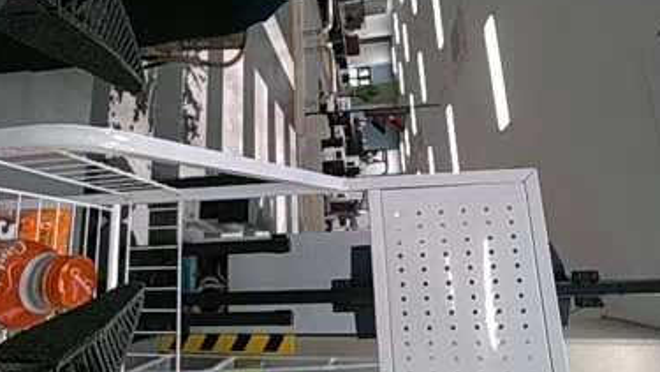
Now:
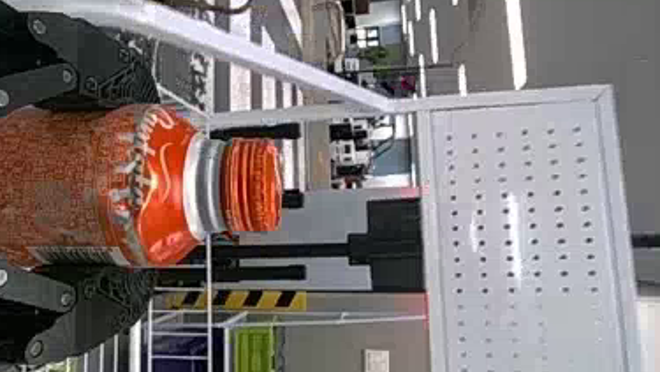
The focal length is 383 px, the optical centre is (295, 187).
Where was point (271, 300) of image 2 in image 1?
[260, 344]
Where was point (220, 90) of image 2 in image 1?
[213, 133]
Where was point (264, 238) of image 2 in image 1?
[251, 284]
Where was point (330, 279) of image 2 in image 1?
[315, 324]
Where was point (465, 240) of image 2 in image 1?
[413, 309]
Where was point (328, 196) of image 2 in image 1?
[315, 240]
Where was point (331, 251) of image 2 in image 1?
[316, 297]
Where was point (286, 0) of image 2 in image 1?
[278, 44]
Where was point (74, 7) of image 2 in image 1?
[54, 139]
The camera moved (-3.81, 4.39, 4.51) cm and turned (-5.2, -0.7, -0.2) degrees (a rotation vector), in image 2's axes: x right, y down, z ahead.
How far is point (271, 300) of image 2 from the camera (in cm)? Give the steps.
In image 1: (260, 344)
Lens distortion: small
Corrected for the turn = (260, 344) rotated by (5.2, 0.7, 0.2) degrees = (265, 305)
Shift in x = 265 - 271 = -6 px, too small to triangulate
Estimated depth ~ 208.7 cm
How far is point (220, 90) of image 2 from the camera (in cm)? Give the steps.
In image 1: (213, 133)
Lens distortion: small
Corrected for the turn = (213, 133) rotated by (5.2, 0.7, 0.2) degrees = (217, 97)
Shift in y = 97 - 90 = 7 px, too small to triangulate
Estimated depth ~ 311.6 cm
